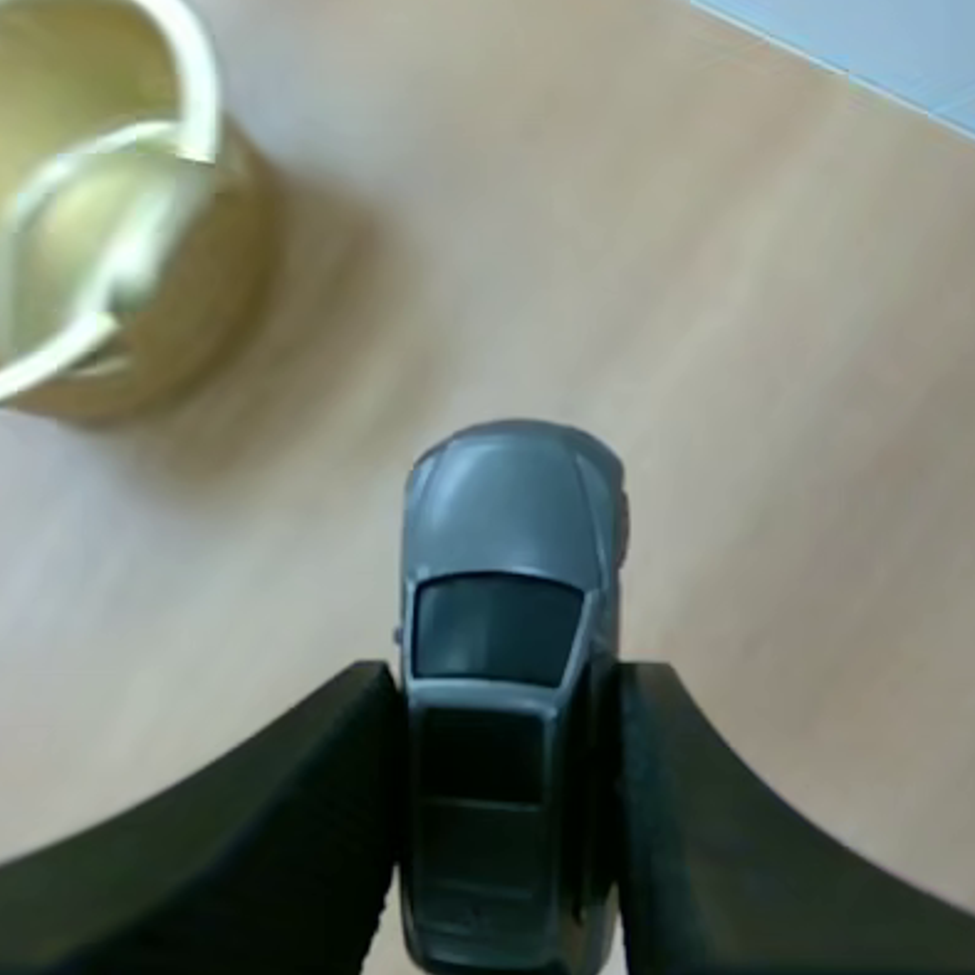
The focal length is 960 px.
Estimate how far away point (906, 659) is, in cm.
26.7
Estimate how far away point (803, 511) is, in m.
0.28
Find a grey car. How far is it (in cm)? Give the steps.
Position in the image: (515, 518)
Endpoints: (408, 703), (611, 710)
Apparent span = √((611 − 408)² + (710 − 703)²) = 203 px
Actual span ≈ 2.2 cm
Depth = focal length × actual span ÷ apparent span = 960 × 2.2 ÷ 203 = 10.4 cm
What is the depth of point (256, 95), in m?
0.38
